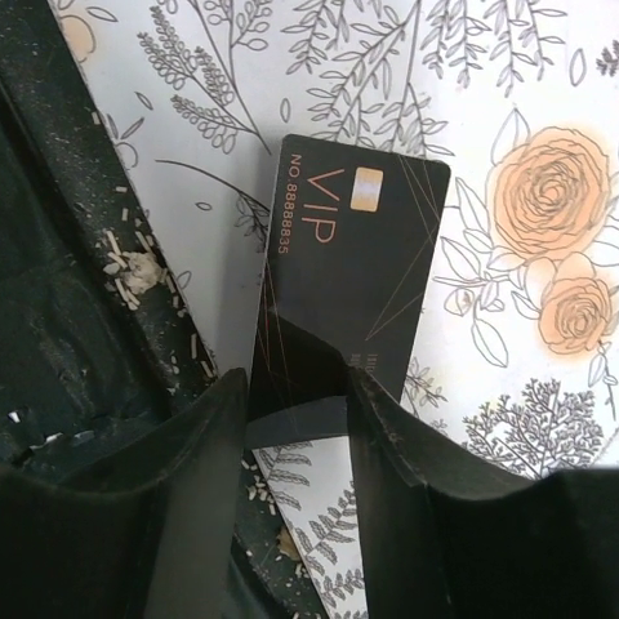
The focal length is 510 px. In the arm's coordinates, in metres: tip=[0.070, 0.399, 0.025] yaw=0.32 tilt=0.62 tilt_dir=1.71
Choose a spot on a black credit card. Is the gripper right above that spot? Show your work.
Black credit card: at (356, 212)
Where the gripper would land: (296, 381)
Gap right in the image ≈ 0.015 m
Gap up in the image ≈ 0.049 m
Image right, in the arm's axes = (cos(yaw), sin(yaw)) = (cos(0.32), sin(0.32)) = (0.949, 0.315)
Image up, in the arm's axes = (-sin(yaw), cos(yaw)) = (-0.315, 0.949)
Move = gap right × image right + gap up × image up = 0.015 × (0.949, 0.315) + 0.049 × (-0.315, 0.949) = (-0.001, 0.051) m
New position = tip + move = (0.070, 0.399) + (-0.001, 0.051) = (0.069, 0.450) m
Length of the move = √((-0.001)² + 0.051²) = 0.051 m
Lined up (within 0.02 m)? 0.051 ≥ 0.02, so no
